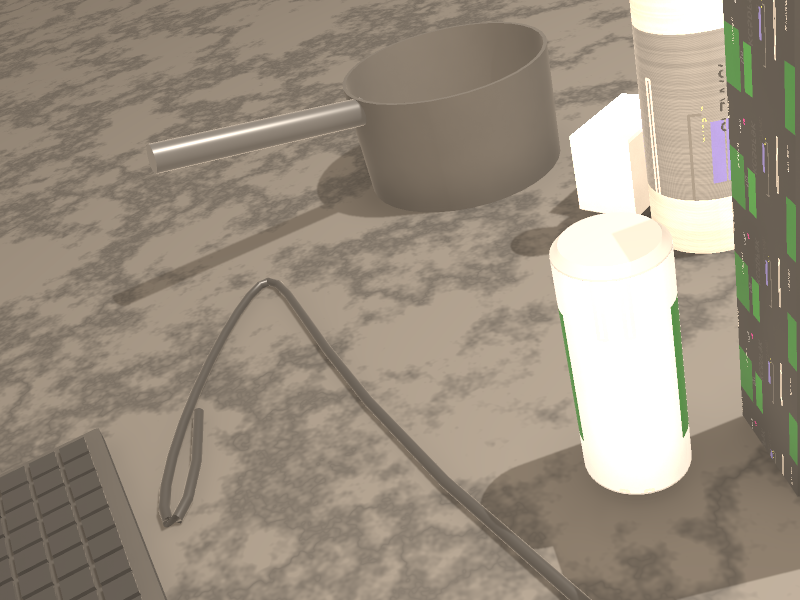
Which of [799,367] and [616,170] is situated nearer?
[799,367]

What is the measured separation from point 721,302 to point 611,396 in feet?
0.602

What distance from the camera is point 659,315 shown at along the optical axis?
1.327 ft

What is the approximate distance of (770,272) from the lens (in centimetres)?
39.9

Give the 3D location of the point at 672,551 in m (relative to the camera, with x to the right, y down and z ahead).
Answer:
(0.124, 0.115, 0.430)

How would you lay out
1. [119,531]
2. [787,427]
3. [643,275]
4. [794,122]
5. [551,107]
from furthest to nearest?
[551,107], [119,531], [787,427], [643,275], [794,122]

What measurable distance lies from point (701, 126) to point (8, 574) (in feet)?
1.537

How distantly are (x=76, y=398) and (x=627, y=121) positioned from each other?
17.04 inches

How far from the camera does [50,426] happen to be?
63.1 cm

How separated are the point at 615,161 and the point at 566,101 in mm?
239

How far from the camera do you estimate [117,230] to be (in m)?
0.874

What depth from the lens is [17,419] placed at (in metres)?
0.647

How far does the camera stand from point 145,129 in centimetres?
109.6

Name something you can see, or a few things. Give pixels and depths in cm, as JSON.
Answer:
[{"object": "block", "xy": [612, 159], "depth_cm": 66.0}]

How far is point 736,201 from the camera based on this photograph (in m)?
0.418

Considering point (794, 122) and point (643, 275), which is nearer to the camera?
point (794, 122)

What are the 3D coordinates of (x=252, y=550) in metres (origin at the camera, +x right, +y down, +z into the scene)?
(-0.077, 0.131, 0.492)

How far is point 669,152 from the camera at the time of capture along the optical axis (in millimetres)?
593
